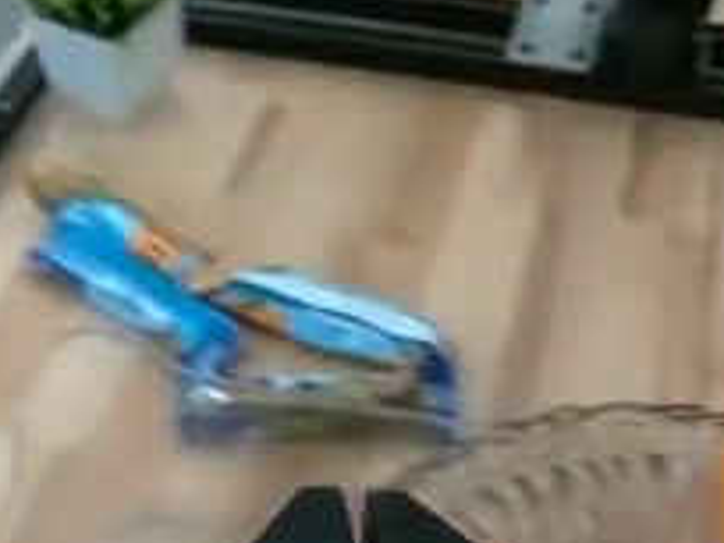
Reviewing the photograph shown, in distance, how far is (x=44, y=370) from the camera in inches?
22.05

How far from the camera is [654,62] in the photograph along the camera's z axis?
0.70 m

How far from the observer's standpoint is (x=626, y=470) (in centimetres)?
52.1

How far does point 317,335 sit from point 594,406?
135 millimetres

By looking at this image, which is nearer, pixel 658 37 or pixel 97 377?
pixel 97 377

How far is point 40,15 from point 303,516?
0.61 m

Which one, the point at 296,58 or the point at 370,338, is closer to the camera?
the point at 370,338

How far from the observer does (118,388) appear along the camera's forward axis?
0.55m

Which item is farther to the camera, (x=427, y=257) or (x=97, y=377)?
(x=427, y=257)

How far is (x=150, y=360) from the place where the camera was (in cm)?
56.6

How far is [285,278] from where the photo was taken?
0.58 m

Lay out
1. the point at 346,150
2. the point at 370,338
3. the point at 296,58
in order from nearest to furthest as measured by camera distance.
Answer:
the point at 370,338
the point at 346,150
the point at 296,58

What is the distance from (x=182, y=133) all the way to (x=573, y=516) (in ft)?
1.09

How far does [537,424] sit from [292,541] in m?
0.46

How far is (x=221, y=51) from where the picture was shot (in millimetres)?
750

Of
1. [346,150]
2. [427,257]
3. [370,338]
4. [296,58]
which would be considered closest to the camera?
[370,338]

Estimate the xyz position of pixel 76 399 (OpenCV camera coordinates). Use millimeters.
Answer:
(-140, 62, 548)

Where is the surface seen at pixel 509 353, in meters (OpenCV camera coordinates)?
(0.070, 0.041, 0.574)

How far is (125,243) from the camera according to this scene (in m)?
0.59

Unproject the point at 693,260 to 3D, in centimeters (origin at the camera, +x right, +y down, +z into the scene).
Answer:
(17.1, -0.5, 62.1)

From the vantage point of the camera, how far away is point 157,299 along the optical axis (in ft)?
1.87

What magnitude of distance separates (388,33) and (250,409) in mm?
309

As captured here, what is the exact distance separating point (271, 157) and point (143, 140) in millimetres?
79
